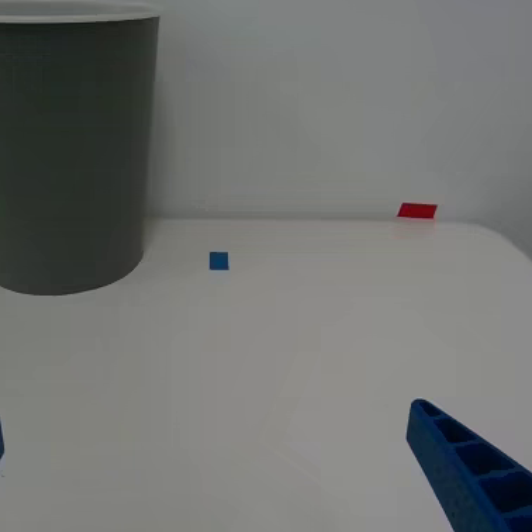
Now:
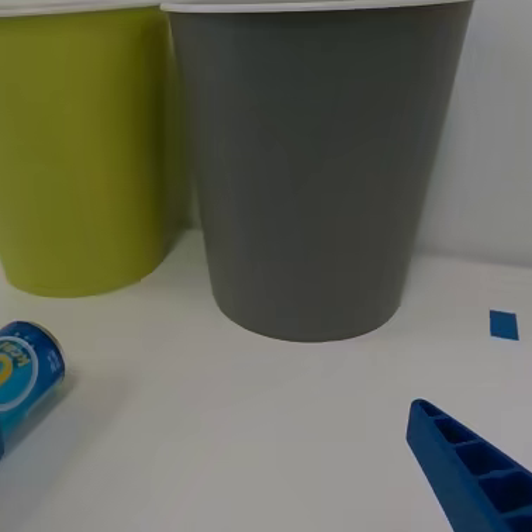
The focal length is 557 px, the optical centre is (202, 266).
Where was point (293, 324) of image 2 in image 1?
[54, 281]
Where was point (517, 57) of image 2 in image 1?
[206, 57]
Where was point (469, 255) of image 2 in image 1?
[196, 214]
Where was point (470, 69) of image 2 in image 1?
[175, 66]
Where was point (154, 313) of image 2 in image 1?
out of view
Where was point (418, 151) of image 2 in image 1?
[133, 131]
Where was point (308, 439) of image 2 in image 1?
[73, 363]
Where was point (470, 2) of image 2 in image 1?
[157, 18]
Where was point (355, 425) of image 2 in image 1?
[109, 347]
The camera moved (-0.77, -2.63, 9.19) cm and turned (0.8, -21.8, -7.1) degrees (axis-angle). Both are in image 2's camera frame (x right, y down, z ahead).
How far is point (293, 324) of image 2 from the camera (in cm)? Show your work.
Same point in image 1: (54, 281)
Lens distortion: small
Without the rotation = (54, 281) rotated by (-0.8, 21.8, 7.1) degrees = (268, 283)
Parallax in y = 283 - 324 = -41 px
Pixels from centre = 283 - 266 = 17 px
Depth = (focal length × move down - pixels from centre × move ahead) / parallax = (557 × (-2.63) - 17 × 9.19) / (-41) = (-1464.91 - 156.23) / (-41) = -1621.14 / (-41) = 39.5 cm
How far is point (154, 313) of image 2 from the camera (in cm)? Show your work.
Same point in image 1: out of view, so can't triangulate
Estimated depth ≈ 45.4 cm
